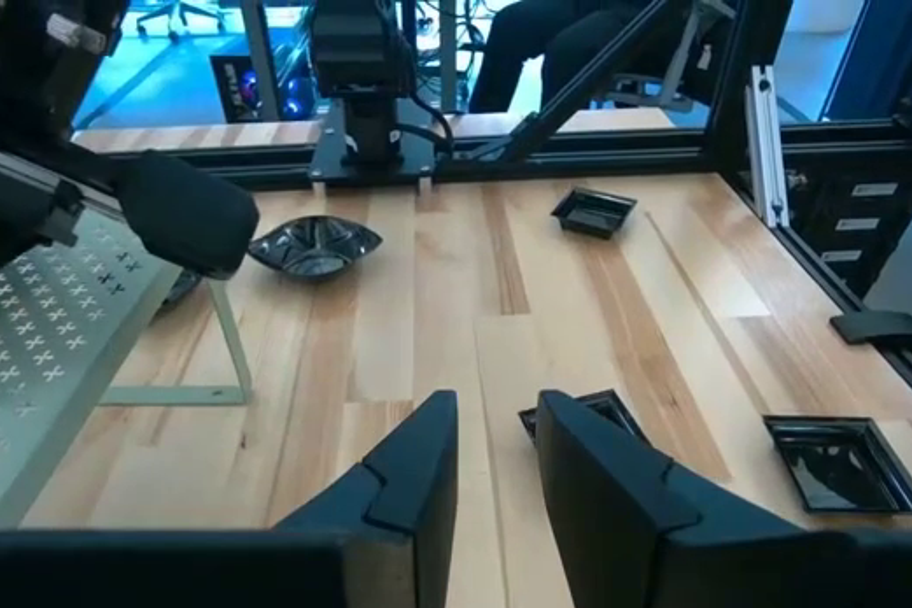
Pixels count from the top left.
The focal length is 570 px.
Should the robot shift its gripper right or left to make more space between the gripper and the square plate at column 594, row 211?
left
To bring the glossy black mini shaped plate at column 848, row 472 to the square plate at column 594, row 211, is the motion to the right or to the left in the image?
left
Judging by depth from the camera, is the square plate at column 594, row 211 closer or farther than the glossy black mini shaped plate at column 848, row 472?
farther
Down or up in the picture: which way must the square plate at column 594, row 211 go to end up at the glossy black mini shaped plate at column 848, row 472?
down
